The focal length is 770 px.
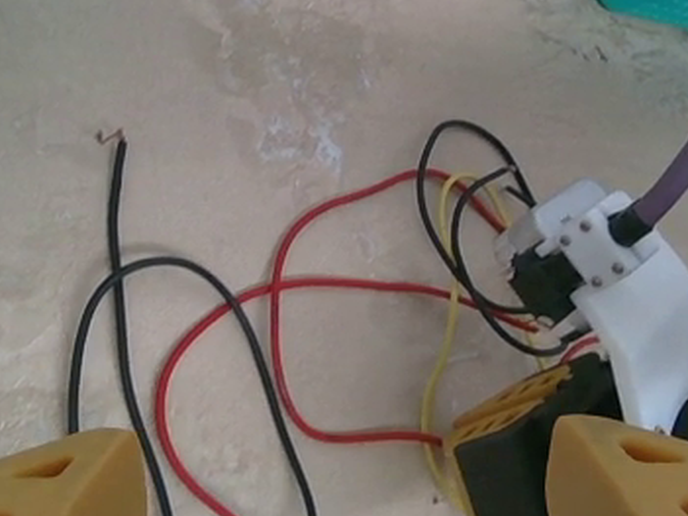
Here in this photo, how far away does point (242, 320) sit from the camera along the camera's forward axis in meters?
0.287

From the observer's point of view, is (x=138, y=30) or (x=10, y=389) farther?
(x=138, y=30)

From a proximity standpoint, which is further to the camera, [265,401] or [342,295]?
[342,295]

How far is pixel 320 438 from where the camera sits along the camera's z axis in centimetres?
29.6

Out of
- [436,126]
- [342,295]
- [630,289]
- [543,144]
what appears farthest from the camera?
[543,144]

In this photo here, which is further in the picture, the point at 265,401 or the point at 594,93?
the point at 594,93

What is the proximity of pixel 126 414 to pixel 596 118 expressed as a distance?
0.309 metres

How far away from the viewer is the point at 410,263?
33.9 centimetres

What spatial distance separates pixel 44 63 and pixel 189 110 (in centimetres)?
5.6

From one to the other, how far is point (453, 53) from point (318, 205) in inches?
4.81

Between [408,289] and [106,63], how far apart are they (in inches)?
6.09

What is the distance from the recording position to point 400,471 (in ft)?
1.034

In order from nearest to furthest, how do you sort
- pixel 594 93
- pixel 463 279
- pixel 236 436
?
pixel 236 436, pixel 463 279, pixel 594 93

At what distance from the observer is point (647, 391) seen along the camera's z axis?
0.735 ft

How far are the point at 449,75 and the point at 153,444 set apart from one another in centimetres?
22.4

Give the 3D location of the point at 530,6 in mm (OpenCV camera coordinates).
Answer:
(106, -143, 424)

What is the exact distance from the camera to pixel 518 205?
0.384m

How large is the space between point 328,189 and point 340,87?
0.049m

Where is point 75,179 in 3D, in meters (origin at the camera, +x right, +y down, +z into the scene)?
(-0.094, -0.028, 0.266)

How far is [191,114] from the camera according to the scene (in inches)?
11.62

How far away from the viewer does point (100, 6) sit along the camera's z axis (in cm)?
28.3

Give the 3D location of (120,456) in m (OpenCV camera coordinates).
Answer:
(-0.025, 0.022, 0.088)

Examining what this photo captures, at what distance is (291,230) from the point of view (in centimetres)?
30.9
